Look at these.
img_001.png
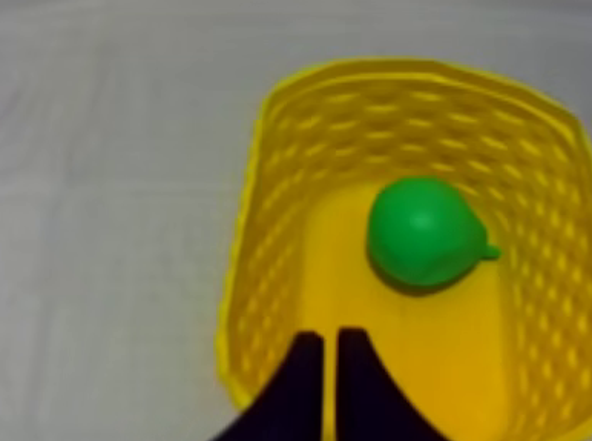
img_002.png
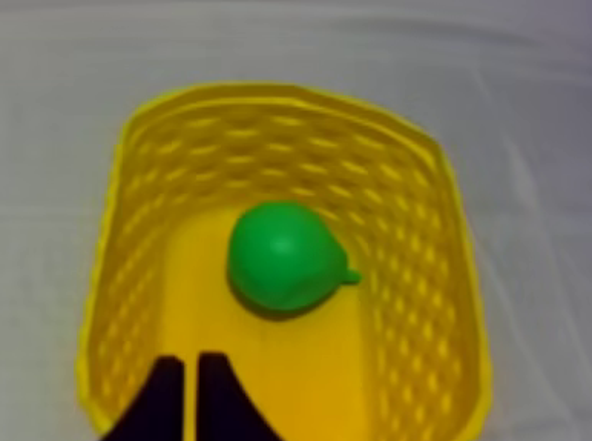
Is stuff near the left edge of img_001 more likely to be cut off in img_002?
yes
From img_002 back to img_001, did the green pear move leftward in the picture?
no
